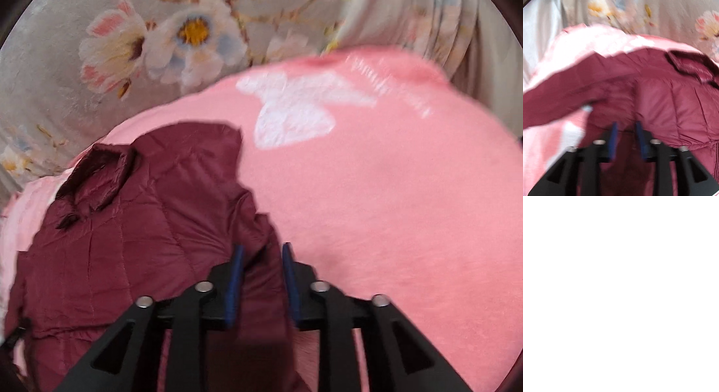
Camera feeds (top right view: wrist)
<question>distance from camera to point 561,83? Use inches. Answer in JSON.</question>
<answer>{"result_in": 7.1}</answer>
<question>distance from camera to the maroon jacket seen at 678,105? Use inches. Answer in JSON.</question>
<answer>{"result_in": 5.4}</answer>
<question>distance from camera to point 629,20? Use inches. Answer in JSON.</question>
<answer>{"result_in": 13.7}</answer>
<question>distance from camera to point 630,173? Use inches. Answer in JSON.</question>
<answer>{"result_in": 3.4}</answer>
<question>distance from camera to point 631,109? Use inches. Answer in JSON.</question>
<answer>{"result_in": 5.4}</answer>
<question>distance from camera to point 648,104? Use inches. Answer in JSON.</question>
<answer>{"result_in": 5.6}</answer>
